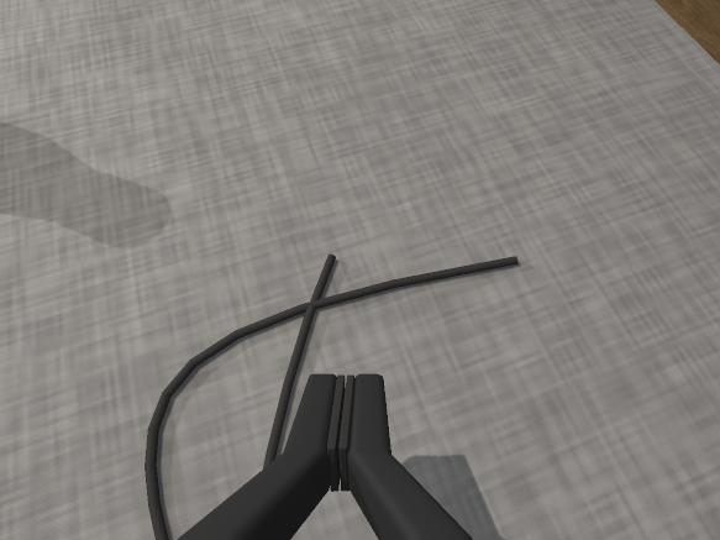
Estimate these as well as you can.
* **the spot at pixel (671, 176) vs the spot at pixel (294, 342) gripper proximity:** The spot at pixel (294, 342).
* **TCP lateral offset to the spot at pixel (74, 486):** Left by 11 cm.
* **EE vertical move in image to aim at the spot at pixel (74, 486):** Down.
